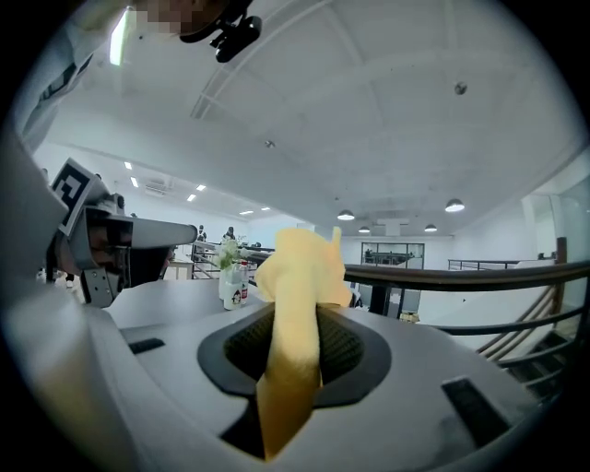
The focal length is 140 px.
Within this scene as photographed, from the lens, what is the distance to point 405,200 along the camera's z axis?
4351 millimetres

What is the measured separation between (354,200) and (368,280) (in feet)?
17.100

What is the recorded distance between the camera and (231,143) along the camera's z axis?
2.650m

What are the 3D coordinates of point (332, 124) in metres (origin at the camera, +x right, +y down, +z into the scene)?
(0.740, -2.194, 2.372)

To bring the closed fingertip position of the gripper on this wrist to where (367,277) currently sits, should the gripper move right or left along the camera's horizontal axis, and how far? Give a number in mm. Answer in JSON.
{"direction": "right", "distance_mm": 298}

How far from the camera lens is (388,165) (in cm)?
309.3

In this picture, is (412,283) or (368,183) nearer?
(412,283)

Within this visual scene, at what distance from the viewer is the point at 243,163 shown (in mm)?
2979

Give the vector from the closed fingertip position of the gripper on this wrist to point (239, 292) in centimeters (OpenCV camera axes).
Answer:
(-25.7, 22.8, 48.2)

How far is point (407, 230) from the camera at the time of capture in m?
5.191

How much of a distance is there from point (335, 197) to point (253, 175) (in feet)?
10.567

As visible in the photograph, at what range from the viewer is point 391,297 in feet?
20.376

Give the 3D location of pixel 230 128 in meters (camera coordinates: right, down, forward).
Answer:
(-1.477, -2.323, 2.507)

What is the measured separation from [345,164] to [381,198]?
2265mm

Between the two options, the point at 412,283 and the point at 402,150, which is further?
the point at 402,150

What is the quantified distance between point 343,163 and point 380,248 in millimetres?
4773

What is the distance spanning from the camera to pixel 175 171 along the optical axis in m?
2.109

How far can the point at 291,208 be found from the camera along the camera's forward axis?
4338mm

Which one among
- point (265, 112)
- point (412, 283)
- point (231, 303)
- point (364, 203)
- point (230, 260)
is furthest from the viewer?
point (364, 203)

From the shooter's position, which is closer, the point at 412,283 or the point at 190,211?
the point at 412,283

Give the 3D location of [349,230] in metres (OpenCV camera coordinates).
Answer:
(2.719, -0.116, 6.749)

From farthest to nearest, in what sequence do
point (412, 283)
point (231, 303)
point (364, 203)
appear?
point (364, 203) → point (231, 303) → point (412, 283)

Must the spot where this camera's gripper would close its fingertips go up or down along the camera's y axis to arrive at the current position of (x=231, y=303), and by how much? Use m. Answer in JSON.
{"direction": "down", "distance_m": 0.274}

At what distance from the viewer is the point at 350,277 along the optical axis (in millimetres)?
565

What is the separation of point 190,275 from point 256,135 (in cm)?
313.6

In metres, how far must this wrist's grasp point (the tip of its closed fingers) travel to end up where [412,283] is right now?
0.552

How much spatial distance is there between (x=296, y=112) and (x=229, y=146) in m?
1.620
